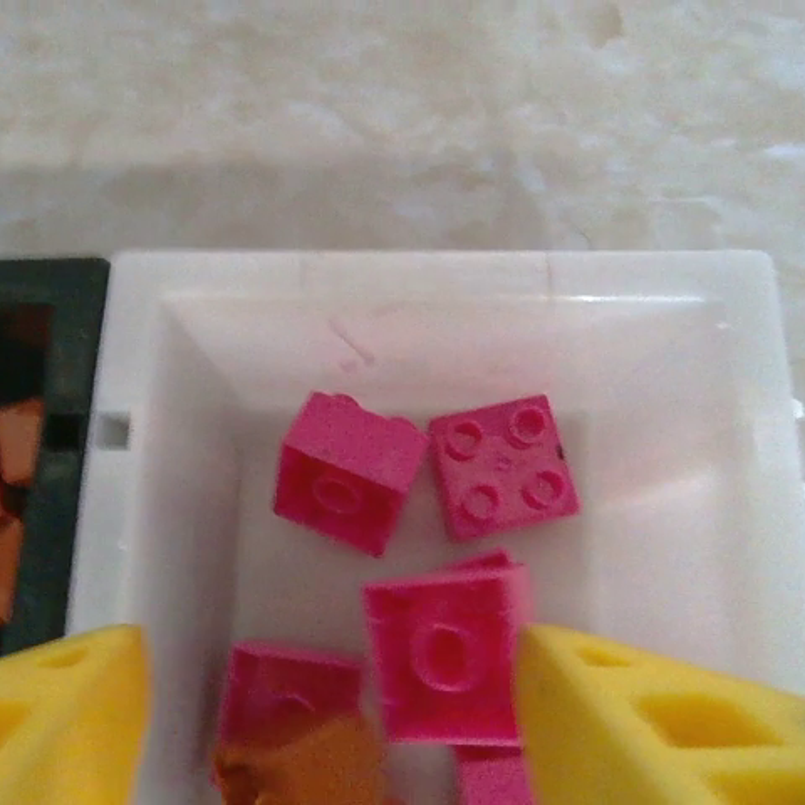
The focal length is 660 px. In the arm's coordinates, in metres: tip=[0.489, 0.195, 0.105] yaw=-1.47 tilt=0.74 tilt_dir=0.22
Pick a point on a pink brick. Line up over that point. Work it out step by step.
Pink brick: pixel (443, 651)
Where the gripper would land: (366, 632)
Offset right in the image ≈ 0.018 m
Offset up in the image ≈ -0.002 m
Image right, in the arm's axes = (cos(yaw), sin(yaw)) = (cos(-1.47), sin(-1.47)) = (0.101, -0.995)
Image up, in the arm's axes = (-sin(yaw), cos(yaw)) = (0.995, 0.101)
Move = offset right × image right + offset up × image up = 0.018 × (0.101, -0.995) + (-0.002) × (0.995, 0.101) = (0.000, -0.018) m
New position = tip + move = (0.489, 0.195) + (0.000, -0.018) = (0.489, 0.177) m
Distance to move = √(0.000² + (-0.018)²) = 0.018 m
Lined up to begin with (within 0.02 m)? 0.018 < 0.02, so yes
